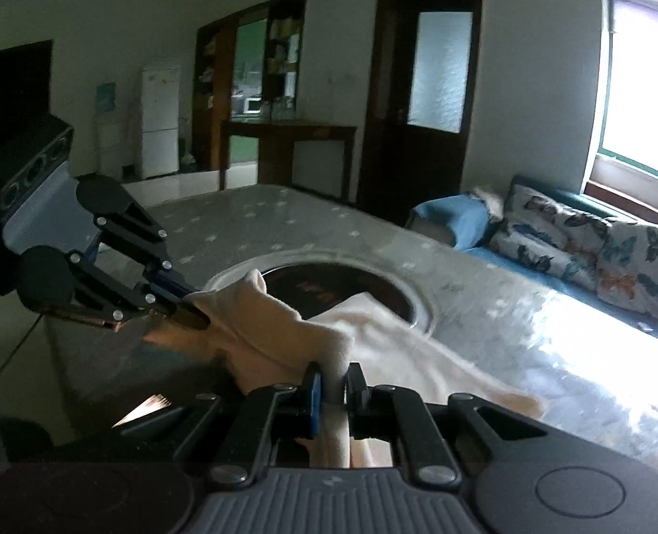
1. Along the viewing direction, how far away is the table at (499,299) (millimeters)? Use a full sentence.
The depth of the table at (499,299) is 519 millimeters.
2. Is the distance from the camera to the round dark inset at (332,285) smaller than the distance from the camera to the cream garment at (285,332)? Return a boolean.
False
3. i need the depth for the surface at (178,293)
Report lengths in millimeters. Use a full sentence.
The estimated depth of the surface at (178,293) from the camera is 251 millimeters.
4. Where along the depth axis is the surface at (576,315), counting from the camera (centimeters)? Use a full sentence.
The estimated depth of the surface at (576,315) from the camera is 48.8 centimeters.
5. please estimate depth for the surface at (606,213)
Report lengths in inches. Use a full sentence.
The surface at (606,213) has a depth from the camera of 55.8 inches.
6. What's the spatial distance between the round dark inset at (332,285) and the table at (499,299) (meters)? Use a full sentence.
The actual distance between the round dark inset at (332,285) and the table at (499,299) is close to 0.268 meters.
